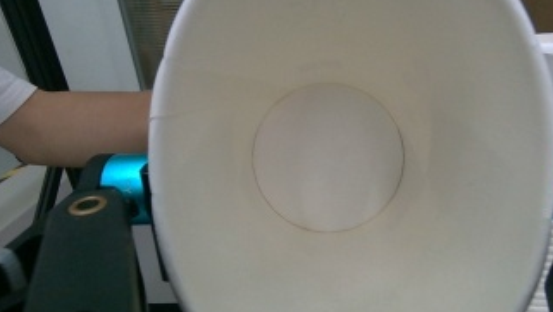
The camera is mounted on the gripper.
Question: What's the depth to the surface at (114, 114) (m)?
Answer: 0.417 metres

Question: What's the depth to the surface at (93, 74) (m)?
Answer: 2.189 metres

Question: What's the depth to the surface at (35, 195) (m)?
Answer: 1.437 metres

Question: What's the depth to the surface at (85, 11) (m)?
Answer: 2.033 metres

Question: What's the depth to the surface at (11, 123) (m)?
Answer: 0.403 metres

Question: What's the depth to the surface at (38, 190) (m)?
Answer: 1.458 metres

